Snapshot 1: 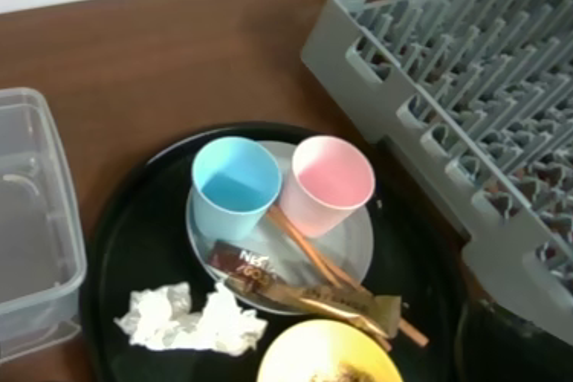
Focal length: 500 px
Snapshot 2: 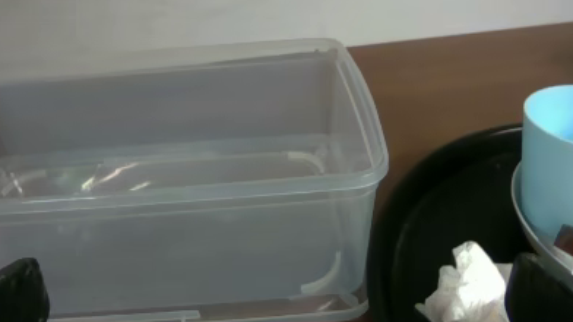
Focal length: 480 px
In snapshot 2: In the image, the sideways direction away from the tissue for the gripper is left.
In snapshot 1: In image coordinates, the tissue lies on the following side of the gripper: left.
